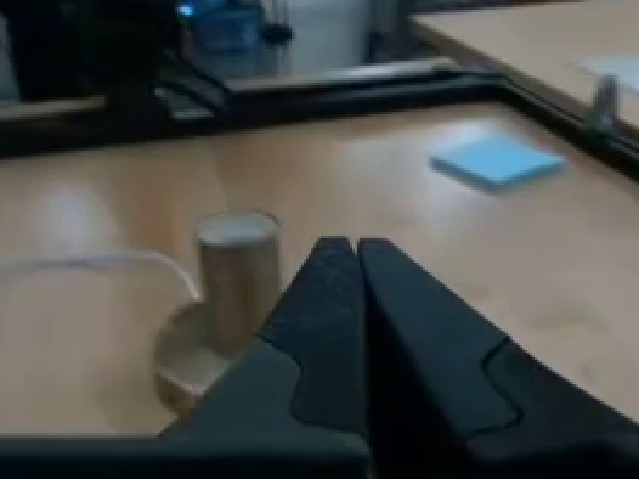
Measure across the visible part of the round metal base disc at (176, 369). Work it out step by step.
Real span ≈ 4.0 cm
Endpoints: (158, 392), (208, 330)
Apparent span = √((208 - 158)² + (392 - 330)²) = 80 px
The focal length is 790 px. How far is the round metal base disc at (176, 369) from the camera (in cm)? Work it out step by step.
Depth = focal length × real span / apparent span = 790 × 4.0 / 80 = 39.5 cm
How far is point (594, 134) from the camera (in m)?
0.636
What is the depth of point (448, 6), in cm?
258.0
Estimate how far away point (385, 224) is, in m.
0.542
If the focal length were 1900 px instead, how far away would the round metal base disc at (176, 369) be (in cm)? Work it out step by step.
Depth = focal length × real span / apparent span = 1900 × 4.0 / 80 = 95.0 cm
